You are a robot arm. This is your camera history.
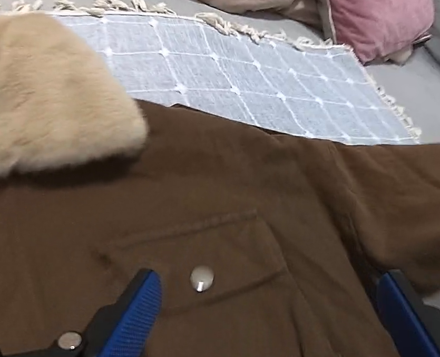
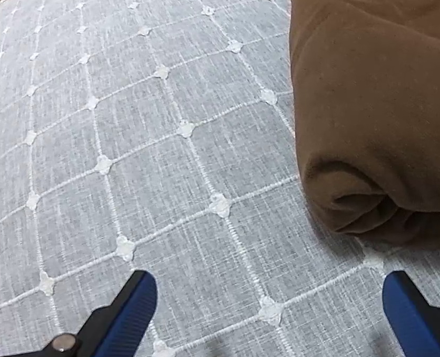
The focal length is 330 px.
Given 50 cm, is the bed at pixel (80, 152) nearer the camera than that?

Yes.

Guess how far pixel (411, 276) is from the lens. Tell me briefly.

Close to 15.6 cm.

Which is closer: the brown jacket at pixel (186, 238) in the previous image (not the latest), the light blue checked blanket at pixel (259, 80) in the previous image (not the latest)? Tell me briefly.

Going with the brown jacket.

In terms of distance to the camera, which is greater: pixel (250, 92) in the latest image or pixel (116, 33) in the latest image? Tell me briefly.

pixel (116, 33) in the latest image

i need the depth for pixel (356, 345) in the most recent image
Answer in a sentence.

Pixel (356, 345) in the most recent image sits about 14.5 cm away.

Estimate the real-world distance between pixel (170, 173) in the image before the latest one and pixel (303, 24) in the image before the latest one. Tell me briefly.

Estimated: 58.2 cm.

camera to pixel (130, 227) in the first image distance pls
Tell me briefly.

19.6 cm or so.

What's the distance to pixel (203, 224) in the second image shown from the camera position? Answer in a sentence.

The camera is 19.1 cm from pixel (203, 224) in the second image shown.

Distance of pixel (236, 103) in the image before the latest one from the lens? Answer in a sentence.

I'd estimate 34.8 cm.

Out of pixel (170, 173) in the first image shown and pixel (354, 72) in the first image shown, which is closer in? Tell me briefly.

Pixel (170, 173) in the first image shown, I think.

